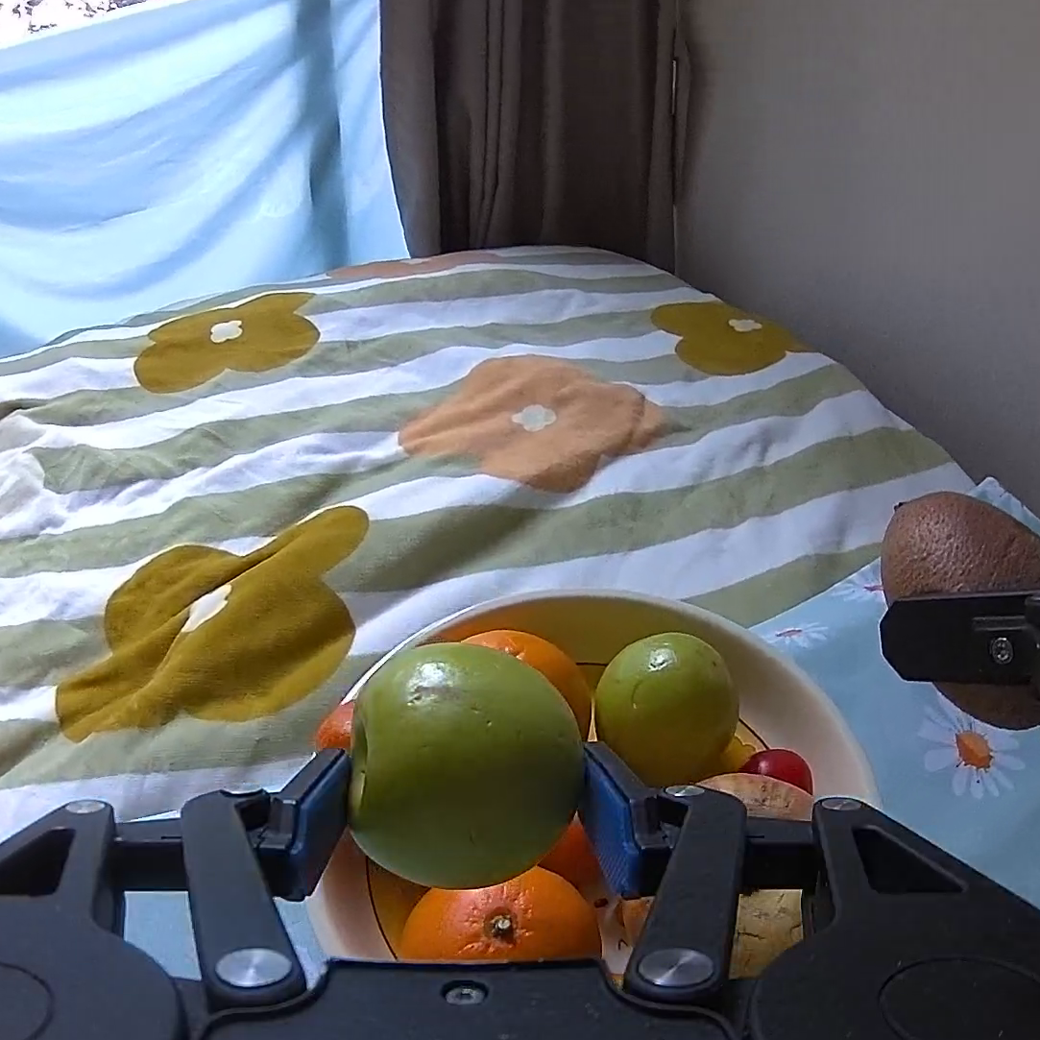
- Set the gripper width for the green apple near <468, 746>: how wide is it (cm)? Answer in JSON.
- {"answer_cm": 4.4}
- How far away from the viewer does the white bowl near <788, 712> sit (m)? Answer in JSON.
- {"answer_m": 0.256}
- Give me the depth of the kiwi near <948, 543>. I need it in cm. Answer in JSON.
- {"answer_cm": 13.3}
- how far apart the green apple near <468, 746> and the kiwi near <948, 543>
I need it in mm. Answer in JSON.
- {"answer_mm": 115}
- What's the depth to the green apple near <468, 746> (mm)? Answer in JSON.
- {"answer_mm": 125}
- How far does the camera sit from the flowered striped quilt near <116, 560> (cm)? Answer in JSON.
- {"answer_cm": 64.4}
